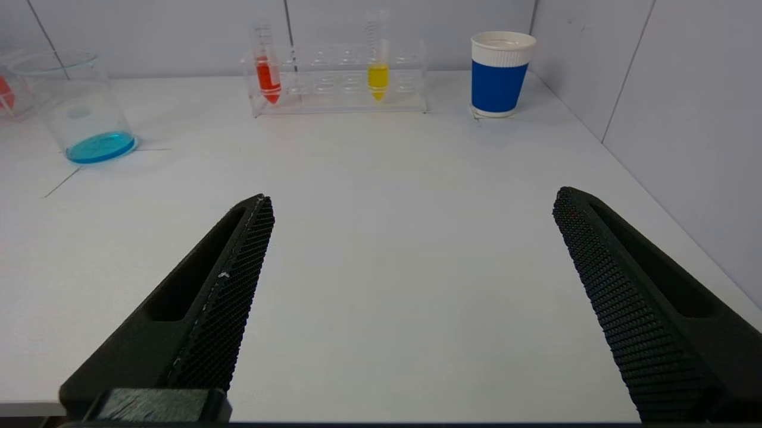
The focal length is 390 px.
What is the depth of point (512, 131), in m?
0.47
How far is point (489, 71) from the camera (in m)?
0.46
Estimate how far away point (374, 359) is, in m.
0.24
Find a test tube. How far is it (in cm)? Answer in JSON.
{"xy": [265, 61], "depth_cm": 49.7}
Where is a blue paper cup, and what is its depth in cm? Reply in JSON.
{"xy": [501, 48], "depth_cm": 44.2}
